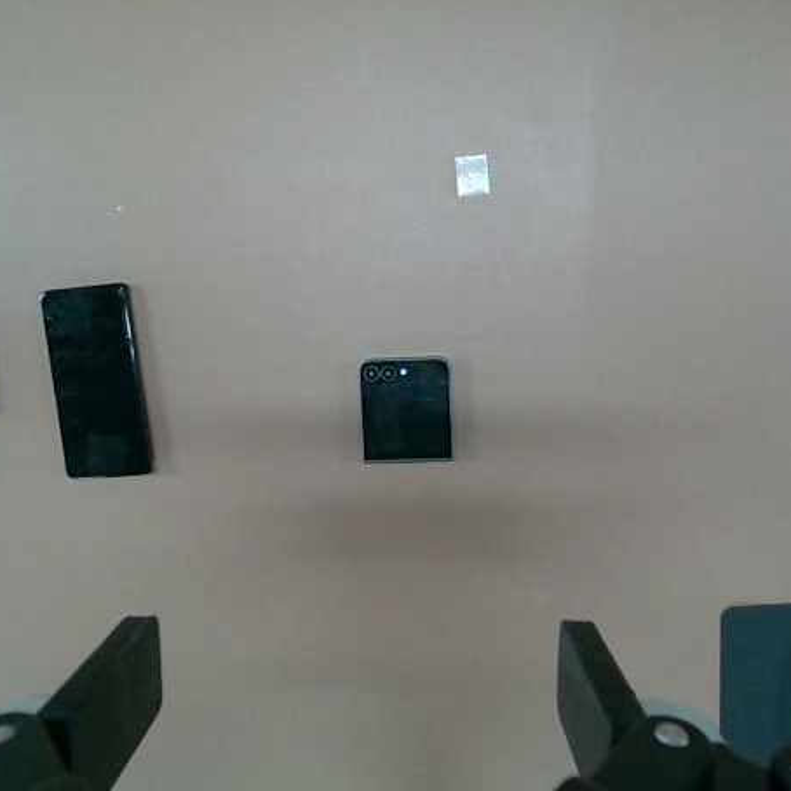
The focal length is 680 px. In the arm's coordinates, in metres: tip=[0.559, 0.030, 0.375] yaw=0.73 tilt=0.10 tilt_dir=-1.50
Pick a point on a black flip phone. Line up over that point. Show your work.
Black flip phone: at (405, 410)
Where the gripper would land: (421, 377)
Gap right in the image ≈ -0.013 m
Gap up in the image ≈ -0.026 m
Image right, in the arm's axes = (cos(yaw), sin(yaw)) = (cos(0.73), sin(0.73)) = (0.745, 0.667)
Image up, in the arm's axes = (-sin(yaw), cos(yaw)) = (-0.667, 0.745)
Move = gap right × image right + gap up × image up = -0.013 × (0.745, 0.667) + (-0.026) × (-0.667, 0.745) = (0.008, -0.028) m
Goal = tip + move = (0.559, 0.030) + (0.008, -0.028) = (0.567, 0.002) m
Distance to move = √(0.008² + (-0.028)²) = 0.029 m
Lined up before moving (within 0.02 m)? 0.029 ≥ 0.02, so no
